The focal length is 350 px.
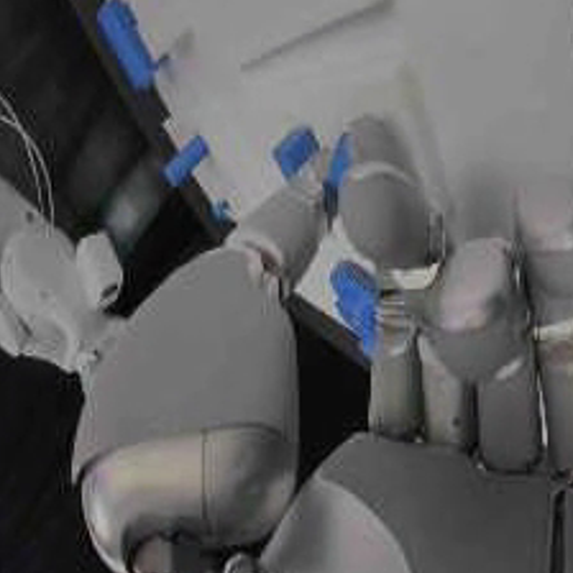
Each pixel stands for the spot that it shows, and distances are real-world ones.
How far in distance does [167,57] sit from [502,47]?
254mm

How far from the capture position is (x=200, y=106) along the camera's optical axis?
0.810 ft

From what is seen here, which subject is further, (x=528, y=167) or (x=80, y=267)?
(x=80, y=267)

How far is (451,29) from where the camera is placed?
0.07 metres

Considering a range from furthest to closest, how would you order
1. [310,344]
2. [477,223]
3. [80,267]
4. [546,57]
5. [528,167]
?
[310,344]
[80,267]
[477,223]
[528,167]
[546,57]

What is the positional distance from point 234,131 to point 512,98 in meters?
0.18

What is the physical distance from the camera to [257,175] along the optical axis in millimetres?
237

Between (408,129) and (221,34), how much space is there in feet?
0.35

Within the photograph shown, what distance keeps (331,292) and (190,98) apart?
172mm

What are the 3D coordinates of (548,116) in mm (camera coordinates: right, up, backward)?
(68, 35, -69)

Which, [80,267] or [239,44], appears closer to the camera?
[239,44]

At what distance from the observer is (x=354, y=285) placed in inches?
8.25

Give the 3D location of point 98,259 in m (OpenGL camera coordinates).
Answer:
(-0.182, 0.017, -0.317)

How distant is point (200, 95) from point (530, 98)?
219 millimetres

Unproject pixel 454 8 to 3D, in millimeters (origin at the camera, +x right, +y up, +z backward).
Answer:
(41, 58, -71)

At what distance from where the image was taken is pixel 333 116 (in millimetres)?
125

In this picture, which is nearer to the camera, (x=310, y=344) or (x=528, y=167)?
(x=528, y=167)

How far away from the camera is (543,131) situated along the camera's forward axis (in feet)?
0.24

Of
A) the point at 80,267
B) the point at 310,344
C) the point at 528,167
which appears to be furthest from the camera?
the point at 310,344

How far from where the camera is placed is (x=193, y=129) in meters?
0.29

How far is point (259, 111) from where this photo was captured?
0.584 ft

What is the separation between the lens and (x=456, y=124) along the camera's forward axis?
0.09 metres
